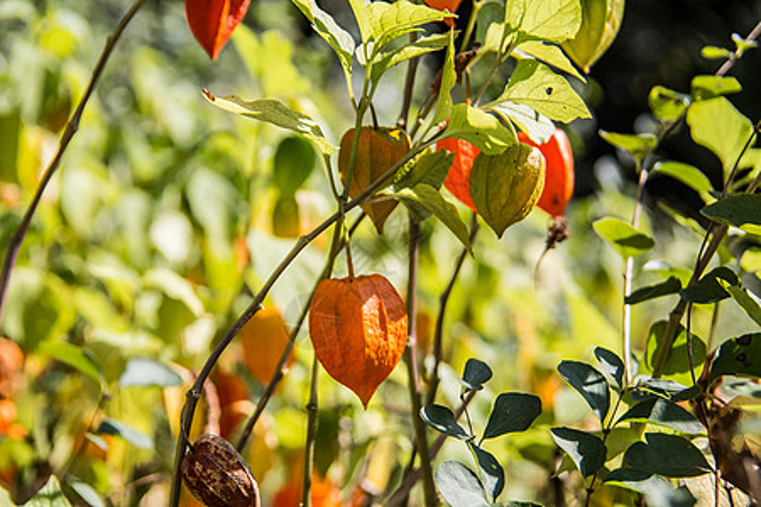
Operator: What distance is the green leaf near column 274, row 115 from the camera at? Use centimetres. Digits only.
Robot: 51.4
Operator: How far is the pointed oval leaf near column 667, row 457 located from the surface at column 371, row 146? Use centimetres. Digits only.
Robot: 19.1
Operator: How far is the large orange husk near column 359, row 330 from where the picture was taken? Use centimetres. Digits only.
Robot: 52.0
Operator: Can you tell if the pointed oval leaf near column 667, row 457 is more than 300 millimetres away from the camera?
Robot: Yes
